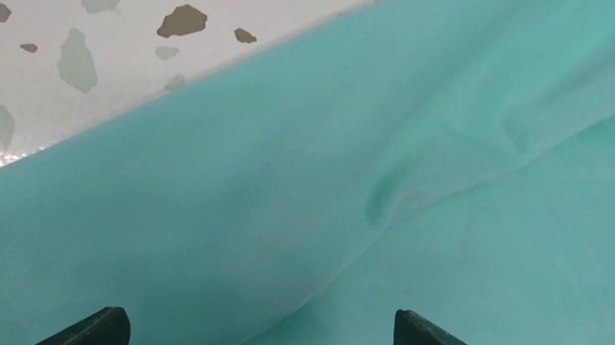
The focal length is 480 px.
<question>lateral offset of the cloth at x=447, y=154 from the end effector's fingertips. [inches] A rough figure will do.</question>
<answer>For the cloth at x=447, y=154: 3 in to the right.</answer>
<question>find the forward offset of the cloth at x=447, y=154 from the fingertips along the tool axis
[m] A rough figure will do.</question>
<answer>The cloth at x=447, y=154 is 0.09 m ahead.</answer>
